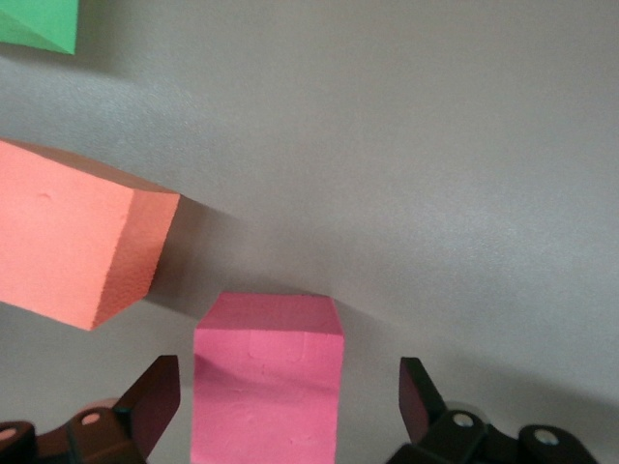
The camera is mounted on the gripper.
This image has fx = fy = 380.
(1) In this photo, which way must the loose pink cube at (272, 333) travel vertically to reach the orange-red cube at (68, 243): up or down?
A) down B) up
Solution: B
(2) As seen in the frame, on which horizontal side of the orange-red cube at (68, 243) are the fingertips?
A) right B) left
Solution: A
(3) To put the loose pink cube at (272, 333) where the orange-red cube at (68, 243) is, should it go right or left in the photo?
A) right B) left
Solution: B
